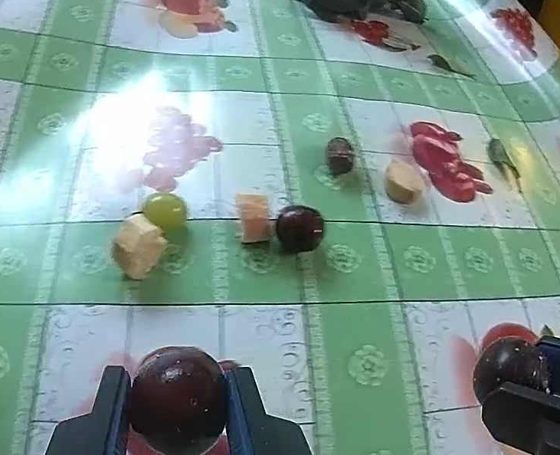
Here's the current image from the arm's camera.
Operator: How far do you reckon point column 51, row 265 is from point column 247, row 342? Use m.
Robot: 0.123 m
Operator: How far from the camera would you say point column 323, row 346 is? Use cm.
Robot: 24.9 cm
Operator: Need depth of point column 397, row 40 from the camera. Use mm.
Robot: 488 mm
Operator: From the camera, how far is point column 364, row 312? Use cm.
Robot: 26.7 cm
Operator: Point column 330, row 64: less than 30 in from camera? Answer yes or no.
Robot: yes
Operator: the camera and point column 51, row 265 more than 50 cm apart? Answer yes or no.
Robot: no
